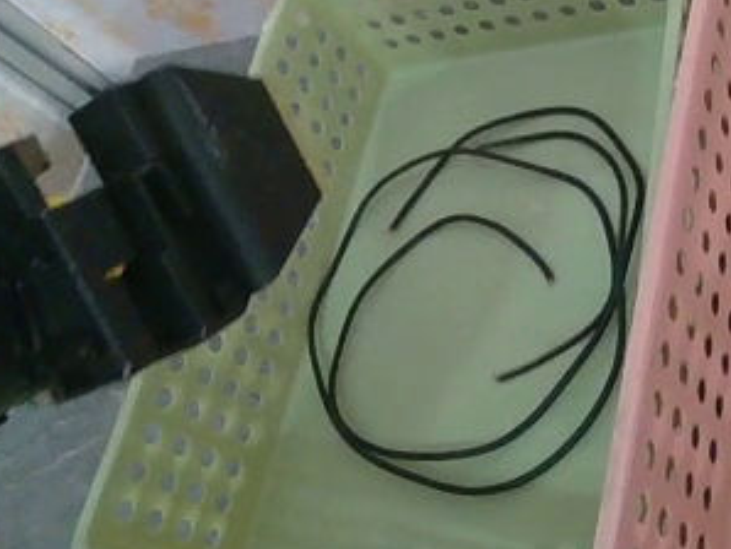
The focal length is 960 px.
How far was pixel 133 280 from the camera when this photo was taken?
23.0 centimetres

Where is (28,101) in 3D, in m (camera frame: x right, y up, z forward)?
(-0.244, 0.127, 0.708)

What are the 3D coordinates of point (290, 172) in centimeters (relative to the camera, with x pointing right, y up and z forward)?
(-1.9, 2.7, 25.3)

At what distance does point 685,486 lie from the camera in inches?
11.35

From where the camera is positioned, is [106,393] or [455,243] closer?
[455,243]

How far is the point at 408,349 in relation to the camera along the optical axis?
42.6cm

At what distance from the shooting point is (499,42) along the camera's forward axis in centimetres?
46.3

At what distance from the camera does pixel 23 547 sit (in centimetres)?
52.3

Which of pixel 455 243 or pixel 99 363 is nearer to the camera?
pixel 99 363

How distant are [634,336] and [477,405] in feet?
0.424

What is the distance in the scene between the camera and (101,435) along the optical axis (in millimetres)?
525

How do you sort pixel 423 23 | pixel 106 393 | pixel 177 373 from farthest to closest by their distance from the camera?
pixel 106 393 > pixel 423 23 > pixel 177 373

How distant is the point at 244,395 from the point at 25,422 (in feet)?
0.643

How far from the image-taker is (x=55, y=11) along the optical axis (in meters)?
0.659

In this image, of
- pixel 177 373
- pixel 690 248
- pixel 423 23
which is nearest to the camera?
pixel 690 248

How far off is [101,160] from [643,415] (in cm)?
15.9

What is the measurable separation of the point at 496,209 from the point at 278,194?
0.201 meters

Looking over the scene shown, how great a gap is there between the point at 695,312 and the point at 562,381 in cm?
8.3

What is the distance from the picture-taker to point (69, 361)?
0.226 metres

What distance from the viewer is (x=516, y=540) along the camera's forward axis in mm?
360

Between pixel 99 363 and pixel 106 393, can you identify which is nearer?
pixel 99 363

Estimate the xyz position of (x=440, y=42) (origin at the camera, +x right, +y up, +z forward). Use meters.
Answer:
(0.038, 0.118, 0.478)

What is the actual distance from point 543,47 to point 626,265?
0.443 feet
